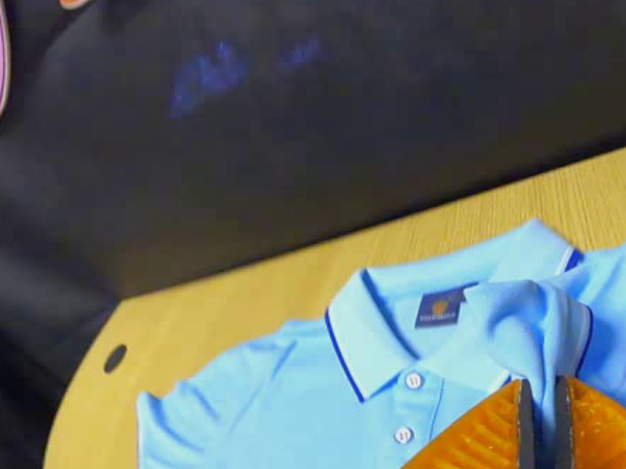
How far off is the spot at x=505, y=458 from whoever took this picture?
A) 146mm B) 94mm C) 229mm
B) 94mm
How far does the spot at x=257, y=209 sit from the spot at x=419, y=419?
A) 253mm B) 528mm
A) 253mm
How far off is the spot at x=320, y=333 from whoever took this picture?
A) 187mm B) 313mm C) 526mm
B) 313mm
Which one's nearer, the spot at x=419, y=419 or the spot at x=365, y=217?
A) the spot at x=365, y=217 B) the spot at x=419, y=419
B) the spot at x=419, y=419
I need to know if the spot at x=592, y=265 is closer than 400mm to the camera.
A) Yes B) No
A) Yes
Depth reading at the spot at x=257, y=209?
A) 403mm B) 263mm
A) 403mm
